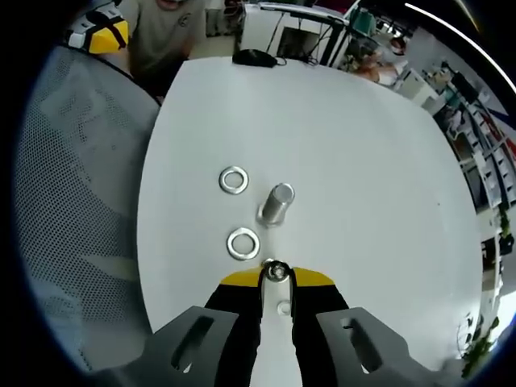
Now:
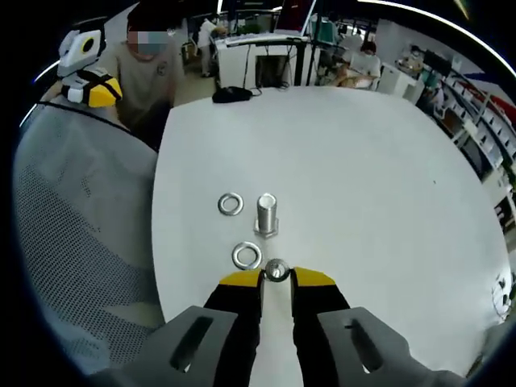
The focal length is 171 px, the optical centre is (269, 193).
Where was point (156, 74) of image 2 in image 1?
[176, 24]
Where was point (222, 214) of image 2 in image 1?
[223, 190]
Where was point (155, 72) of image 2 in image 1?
[176, 22]
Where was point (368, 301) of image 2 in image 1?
hidden
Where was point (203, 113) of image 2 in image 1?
[220, 71]
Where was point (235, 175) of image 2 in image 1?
[245, 147]
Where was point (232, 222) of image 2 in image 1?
[232, 201]
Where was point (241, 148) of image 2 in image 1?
[256, 118]
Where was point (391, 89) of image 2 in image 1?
[412, 95]
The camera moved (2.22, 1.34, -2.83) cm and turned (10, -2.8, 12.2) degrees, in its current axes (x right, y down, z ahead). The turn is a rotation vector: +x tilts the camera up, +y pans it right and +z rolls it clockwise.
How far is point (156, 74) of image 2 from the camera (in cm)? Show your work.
Same point in image 1: (176, 24)
Lens distortion: too large to triangulate
Estimated depth ~ 52.9 cm
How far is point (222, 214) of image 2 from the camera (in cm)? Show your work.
Same point in image 1: (223, 190)
Lens distortion: small
With the camera's turn undone = (223, 190) rotated by (-10, 2.8, -12.2) degrees = (235, 229)
Shift in y = 229 - 214 = 15 px
Pixels from centre = 229 - 193 = 36 px
Depth = (focal length * move down - pixels from centre * move ahead) / shift = (171 * 1.34 - 36 * (-2.83)) / 15 = (229.14 - (-101.88)) / 15 = 331.02 / 15 = 22.1 cm
